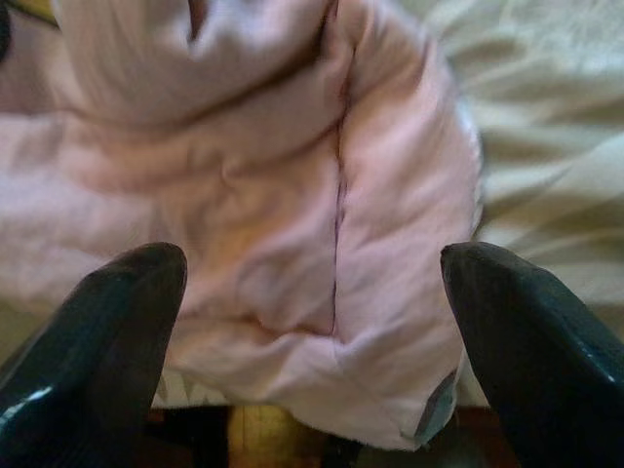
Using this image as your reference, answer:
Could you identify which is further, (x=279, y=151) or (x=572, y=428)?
(x=279, y=151)

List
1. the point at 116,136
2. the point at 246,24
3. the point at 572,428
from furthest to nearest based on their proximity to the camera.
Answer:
the point at 116,136
the point at 246,24
the point at 572,428

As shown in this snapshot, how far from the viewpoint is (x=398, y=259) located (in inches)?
5.49

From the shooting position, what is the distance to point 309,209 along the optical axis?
0.469 ft

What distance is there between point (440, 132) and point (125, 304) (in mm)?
120

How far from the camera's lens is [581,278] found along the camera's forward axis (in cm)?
14.1

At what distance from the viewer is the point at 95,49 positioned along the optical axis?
106 millimetres

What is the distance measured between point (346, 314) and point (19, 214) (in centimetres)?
12.4

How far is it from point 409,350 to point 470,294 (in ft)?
0.20

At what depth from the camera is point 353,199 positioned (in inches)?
5.60

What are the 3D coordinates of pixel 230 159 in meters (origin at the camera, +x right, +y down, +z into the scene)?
(-0.028, -0.025, 0.137)

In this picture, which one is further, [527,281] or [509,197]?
[509,197]

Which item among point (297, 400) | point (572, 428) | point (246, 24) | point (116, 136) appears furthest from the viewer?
point (297, 400)

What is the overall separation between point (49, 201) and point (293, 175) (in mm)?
90

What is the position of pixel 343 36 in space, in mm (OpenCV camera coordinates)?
(12, -66, 129)

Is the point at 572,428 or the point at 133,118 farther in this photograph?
the point at 133,118

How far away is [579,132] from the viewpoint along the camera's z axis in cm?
13.9

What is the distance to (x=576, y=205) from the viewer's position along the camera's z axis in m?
0.14

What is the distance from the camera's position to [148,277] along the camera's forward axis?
0.251ft

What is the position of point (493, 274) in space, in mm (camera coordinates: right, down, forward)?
(38, 9, 79)

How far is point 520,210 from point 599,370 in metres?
0.10

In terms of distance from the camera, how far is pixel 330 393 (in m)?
0.15
